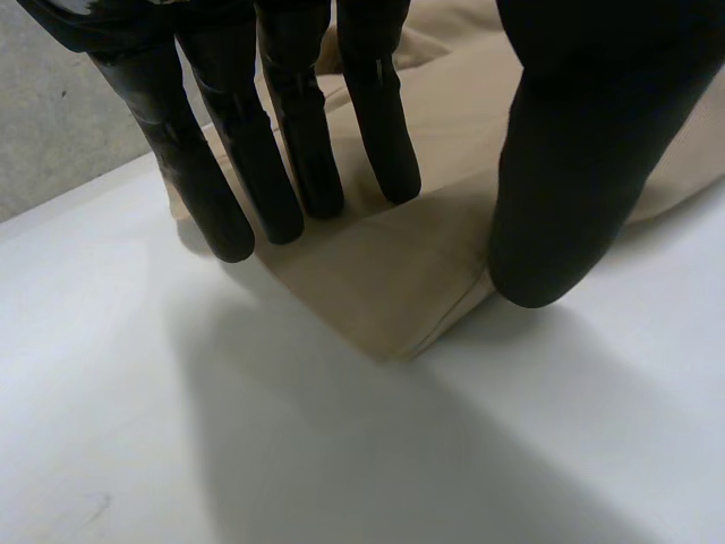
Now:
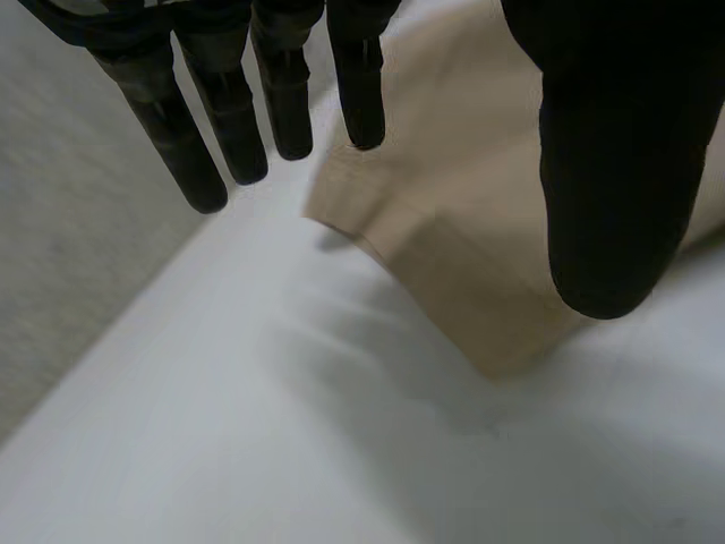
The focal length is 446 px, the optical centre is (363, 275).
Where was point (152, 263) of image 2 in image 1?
[144, 142]
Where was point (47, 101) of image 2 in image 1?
out of view
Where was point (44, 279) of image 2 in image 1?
[40, 115]
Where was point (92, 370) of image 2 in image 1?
[54, 206]
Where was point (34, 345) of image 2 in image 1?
[9, 170]
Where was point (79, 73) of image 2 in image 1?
out of view
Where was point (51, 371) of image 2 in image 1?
[17, 200]
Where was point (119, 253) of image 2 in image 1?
[117, 120]
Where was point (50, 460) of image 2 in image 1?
out of view
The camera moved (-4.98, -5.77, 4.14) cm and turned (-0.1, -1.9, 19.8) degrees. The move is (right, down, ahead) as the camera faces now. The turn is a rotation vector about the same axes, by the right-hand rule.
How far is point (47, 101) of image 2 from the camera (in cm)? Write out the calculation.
Same point in image 1: out of view, so can't triangulate
Estimated depth ~ 47.3 cm
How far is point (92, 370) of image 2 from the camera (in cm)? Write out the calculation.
Same point in image 1: (54, 206)
Lens distortion: small
Corrected for the turn = (54, 206) rotated by (0.1, 1.9, -19.8) degrees = (70, 311)
Parallax in y = 311 - 370 = -59 px
Pixels from centre = 311 - 275 = 36 px
Depth = (focal length * move down - pixels from centre * move ahead) / parallax = (446 * (-5.77) - 36 * 4.14) / (-59) = (-2573.42 - 149.04) / (-59) = -2722.46 / (-59) = 46.1 cm
